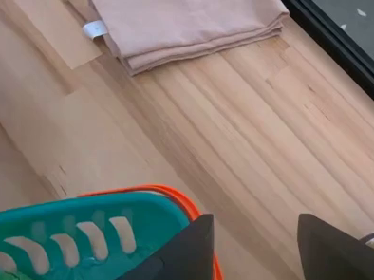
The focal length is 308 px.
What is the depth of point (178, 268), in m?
0.065
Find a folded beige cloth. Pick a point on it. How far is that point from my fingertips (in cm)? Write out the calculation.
Where the fingertips would meet: at (261, 223), depth ≈ 10.9 cm
Folded beige cloth: at (186, 26), depth ≈ 38.7 cm
Ahead = object depth − fingertip depth = 38.7 − 10.9 = 27.8 cm
Right of the fingertips ≈ -6.7 cm
Down from the fingertips ≈ -20.2 cm
Straight-line distance = √(ahead² + right² + down²) = √(27.8² + (-6.7)² + (-20.2)²) = 35.0 cm
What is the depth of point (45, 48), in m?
0.355
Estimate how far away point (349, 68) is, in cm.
42.4
